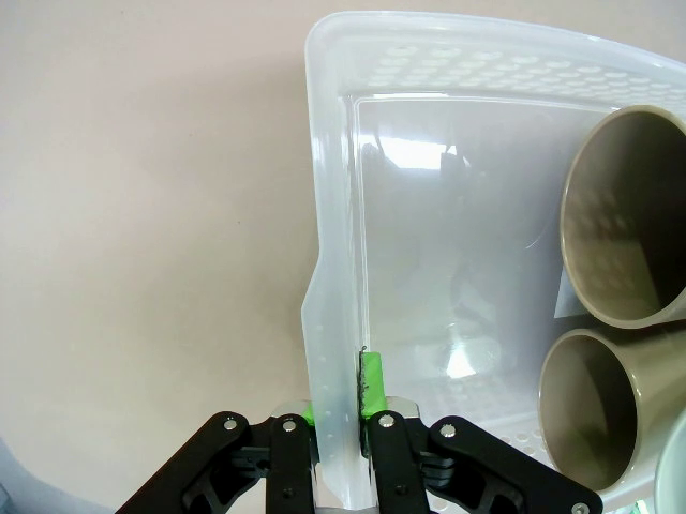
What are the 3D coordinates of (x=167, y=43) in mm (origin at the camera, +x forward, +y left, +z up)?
(170, 93, 117)

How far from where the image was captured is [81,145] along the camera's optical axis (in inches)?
7.49

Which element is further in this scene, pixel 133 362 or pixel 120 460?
pixel 120 460

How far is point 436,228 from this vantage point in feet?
0.631

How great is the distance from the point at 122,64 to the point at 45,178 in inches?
3.72

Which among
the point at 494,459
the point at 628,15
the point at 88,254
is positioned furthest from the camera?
the point at 88,254

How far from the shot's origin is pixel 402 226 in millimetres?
192

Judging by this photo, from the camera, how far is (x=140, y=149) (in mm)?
190

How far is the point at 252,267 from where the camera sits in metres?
0.209

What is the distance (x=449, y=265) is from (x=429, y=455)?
12.2cm

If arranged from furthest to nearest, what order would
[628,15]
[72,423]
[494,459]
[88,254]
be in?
[72,423], [88,254], [628,15], [494,459]

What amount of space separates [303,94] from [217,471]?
16.4 centimetres

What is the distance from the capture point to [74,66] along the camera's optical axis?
174 mm

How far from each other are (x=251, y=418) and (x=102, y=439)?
6.47 inches

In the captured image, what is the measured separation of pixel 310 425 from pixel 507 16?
0.201 m

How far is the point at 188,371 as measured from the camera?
237mm

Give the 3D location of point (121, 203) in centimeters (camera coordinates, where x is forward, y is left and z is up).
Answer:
(20.1, 13.0, 3.4)

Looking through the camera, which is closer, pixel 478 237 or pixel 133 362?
pixel 478 237

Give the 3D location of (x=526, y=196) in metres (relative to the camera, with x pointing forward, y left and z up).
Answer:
(0.184, -0.096, 0.034)

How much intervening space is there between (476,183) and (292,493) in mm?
161

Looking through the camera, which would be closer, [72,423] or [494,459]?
[494,459]

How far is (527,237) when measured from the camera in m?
0.191

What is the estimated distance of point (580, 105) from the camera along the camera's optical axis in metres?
0.165
